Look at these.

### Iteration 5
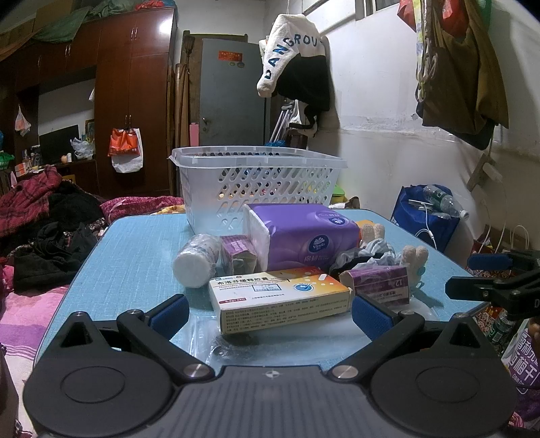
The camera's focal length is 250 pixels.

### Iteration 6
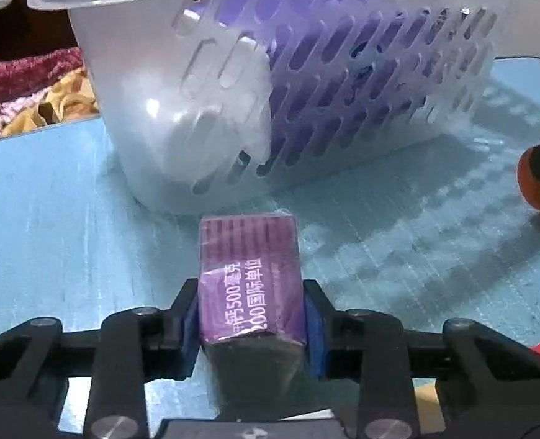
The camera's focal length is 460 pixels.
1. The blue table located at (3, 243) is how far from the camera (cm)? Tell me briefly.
Somewhere near 21.6 centimeters.
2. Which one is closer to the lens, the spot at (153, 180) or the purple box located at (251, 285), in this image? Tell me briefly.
The purple box located at (251, 285) is nearer the lens.
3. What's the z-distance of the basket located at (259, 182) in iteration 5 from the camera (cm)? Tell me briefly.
The basket located at (259, 182) in iteration 5 sits about 35.9 centimeters away.
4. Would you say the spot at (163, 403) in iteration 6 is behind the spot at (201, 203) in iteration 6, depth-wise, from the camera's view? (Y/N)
N
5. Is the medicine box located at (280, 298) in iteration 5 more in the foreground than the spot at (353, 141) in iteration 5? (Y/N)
Y
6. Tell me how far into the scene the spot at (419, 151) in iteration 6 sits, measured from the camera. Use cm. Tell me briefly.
Close to 26.9 centimeters.
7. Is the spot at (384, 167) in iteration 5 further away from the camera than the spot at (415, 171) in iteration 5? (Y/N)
Y
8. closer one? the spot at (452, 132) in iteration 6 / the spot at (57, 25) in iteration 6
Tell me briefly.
It looks like the spot at (452, 132) in iteration 6 is nearer.
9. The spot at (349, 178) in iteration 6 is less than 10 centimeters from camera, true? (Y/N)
N
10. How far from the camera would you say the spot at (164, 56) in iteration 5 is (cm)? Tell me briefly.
Close to 178.7 centimeters.
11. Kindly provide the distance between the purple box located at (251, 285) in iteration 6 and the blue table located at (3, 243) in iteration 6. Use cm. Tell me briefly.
Close to 16.2 centimeters.
